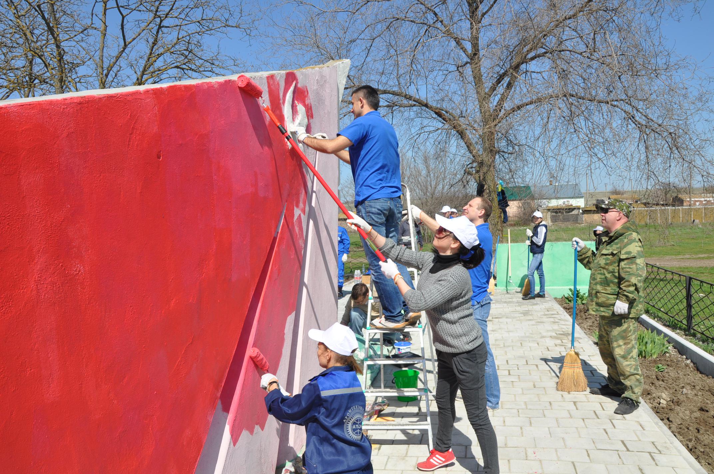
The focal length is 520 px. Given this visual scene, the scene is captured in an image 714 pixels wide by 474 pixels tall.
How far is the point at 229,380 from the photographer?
9.20ft

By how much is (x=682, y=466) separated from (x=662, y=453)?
0.80 ft

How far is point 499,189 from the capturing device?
39.5 feet

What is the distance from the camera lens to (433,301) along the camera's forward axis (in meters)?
3.35

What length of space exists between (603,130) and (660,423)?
4.03m

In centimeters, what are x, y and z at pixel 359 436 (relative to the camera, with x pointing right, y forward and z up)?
(1, 270, -104)

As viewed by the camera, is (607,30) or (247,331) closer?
(247,331)

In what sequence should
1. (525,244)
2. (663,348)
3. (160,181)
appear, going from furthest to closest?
(525,244) > (663,348) > (160,181)

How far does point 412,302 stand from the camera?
3357 millimetres

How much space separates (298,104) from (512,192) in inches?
312

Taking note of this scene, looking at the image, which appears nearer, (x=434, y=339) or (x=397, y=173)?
(x=434, y=339)

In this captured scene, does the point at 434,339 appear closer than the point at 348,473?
No

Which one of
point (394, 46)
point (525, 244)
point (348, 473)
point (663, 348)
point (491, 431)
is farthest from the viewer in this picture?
point (525, 244)

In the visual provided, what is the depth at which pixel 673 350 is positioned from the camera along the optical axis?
22.6 feet

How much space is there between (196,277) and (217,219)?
35 centimetres

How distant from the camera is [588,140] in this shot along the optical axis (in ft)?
23.0

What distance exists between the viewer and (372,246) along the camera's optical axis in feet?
12.8

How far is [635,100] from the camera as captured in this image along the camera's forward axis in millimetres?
7281

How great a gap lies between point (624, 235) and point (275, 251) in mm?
3601

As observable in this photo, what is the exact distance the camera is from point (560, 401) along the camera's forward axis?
5.38 meters

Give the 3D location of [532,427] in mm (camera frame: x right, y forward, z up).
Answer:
(1610, 4750, -1745)

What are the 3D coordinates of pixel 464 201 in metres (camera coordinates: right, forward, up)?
(4.49, 21.59, 1.48)

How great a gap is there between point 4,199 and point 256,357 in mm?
1803
